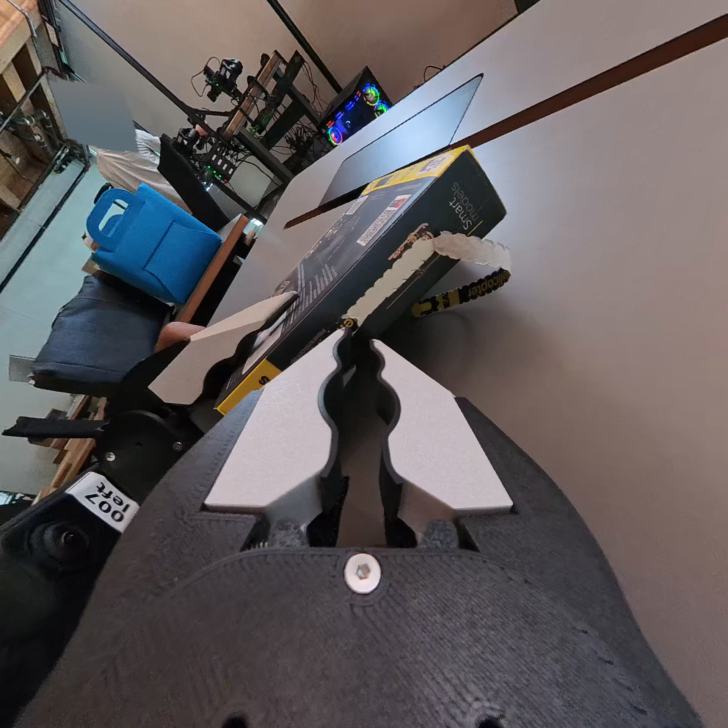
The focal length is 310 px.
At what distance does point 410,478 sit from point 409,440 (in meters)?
0.012

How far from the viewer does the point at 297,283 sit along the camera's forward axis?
0.205 metres

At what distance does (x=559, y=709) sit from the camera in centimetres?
3.8

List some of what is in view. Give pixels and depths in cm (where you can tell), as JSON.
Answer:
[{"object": "lit computer case", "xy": [354, 110], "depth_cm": 210.8}, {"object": "blue bag", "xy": [157, 244], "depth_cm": 98.3}, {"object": "grey table", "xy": [590, 275], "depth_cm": 14.6}, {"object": "white shirt", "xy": [130, 165]}, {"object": "dark flat mat", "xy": [405, 145], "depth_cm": 35.6}, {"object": "serrated tear strip", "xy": [397, 275], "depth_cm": 14.1}]

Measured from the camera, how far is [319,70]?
247.2 centimetres

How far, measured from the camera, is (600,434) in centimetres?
11.7

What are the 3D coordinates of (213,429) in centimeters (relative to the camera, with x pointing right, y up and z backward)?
(-4.0, -1.7, -8.2)

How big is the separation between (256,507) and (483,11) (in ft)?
9.542

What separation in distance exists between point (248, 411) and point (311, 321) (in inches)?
2.70

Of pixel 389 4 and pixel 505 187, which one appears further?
pixel 389 4

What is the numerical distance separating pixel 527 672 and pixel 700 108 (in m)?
0.235

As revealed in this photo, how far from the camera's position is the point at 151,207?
957 millimetres

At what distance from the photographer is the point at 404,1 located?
196.5 cm

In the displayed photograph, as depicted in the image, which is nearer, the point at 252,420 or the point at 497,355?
the point at 252,420

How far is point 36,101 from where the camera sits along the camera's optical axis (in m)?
4.623

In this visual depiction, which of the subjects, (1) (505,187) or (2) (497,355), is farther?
(1) (505,187)

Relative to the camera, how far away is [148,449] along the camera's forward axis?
0.612ft

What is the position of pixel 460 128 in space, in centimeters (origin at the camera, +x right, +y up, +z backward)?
(9.1, 22.2, -28.8)
